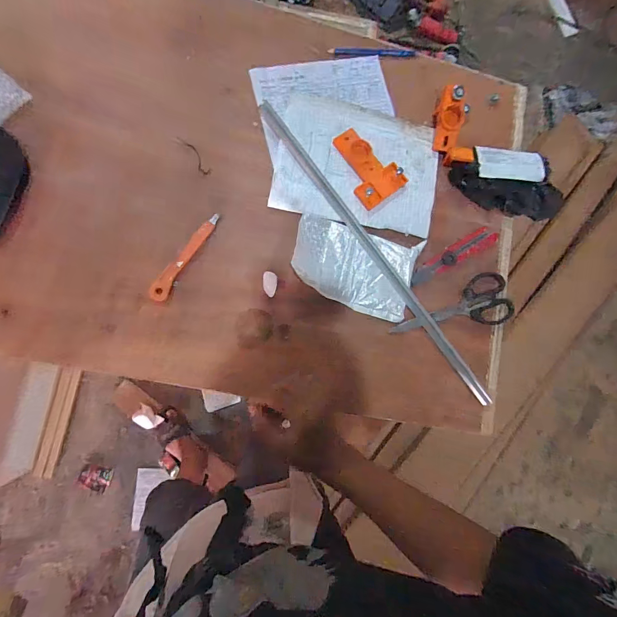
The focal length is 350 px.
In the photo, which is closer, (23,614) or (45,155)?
(45,155)

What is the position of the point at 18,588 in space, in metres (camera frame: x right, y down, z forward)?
(-0.975, 0.943, 1.172)

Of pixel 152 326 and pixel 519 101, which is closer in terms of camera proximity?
pixel 152 326

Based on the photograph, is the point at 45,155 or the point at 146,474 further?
the point at 146,474

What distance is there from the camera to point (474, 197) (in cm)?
55.7

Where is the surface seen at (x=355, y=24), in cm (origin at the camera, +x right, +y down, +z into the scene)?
(17.5, -106.8, 130.8)

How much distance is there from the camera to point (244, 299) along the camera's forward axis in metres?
0.480

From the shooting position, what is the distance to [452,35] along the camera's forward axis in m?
1.579

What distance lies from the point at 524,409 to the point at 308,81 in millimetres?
1646

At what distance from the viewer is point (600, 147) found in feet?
5.255

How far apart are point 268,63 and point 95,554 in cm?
161.4

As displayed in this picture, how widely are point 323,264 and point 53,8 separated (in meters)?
0.546

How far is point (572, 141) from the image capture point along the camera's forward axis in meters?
1.598

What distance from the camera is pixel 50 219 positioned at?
17.67 inches

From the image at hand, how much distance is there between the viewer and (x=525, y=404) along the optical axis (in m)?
1.588

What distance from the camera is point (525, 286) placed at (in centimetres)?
152.9

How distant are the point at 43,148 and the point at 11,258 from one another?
0.495ft

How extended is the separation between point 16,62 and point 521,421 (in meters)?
1.899

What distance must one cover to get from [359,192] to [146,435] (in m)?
1.230

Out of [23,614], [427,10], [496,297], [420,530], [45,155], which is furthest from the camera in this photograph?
[427,10]

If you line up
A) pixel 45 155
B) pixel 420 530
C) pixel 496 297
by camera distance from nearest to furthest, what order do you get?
pixel 420 530 → pixel 45 155 → pixel 496 297

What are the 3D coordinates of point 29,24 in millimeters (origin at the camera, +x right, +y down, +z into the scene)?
(-402, -409, 501)

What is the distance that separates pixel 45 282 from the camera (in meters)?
0.444
